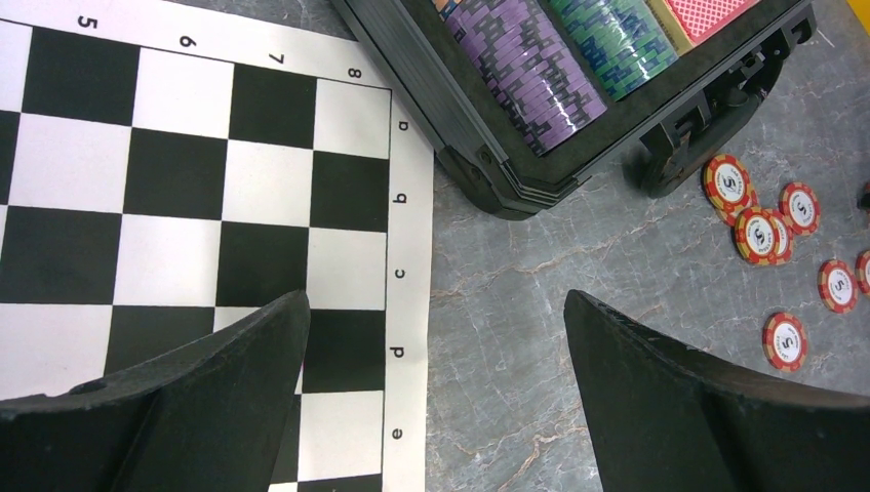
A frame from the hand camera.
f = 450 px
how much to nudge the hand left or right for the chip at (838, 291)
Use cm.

Roughly 29.7 centimeters right for the chip at (838, 291).

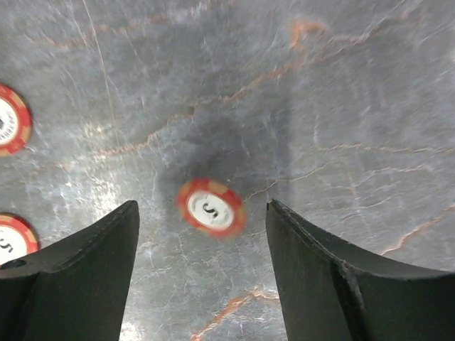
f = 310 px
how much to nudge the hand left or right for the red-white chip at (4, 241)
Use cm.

Roughly 11.9 centimeters left for the red-white chip at (4, 241).

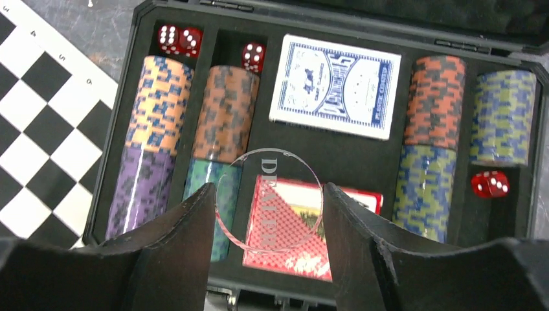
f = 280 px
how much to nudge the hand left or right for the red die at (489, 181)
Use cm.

Roughly 17.2 centimeters right for the red die at (489, 181).

